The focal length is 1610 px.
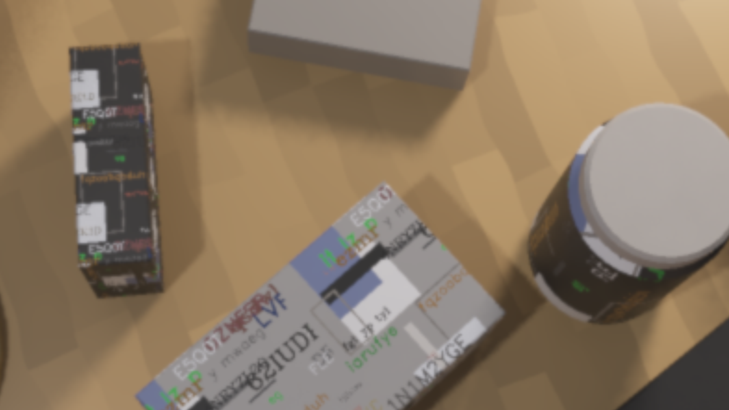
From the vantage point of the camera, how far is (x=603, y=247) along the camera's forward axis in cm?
60.6

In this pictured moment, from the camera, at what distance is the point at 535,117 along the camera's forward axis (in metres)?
0.737

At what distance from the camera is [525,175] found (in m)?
0.730

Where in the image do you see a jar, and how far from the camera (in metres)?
[637,214], 0.592 metres

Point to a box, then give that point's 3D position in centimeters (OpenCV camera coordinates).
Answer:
(115,171), at (-9.8, -1.4, 64.9)

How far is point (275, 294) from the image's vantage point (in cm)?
63.8

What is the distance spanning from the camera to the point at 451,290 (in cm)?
64.2

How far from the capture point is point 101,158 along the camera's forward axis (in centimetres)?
65.0

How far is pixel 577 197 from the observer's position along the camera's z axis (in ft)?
2.002
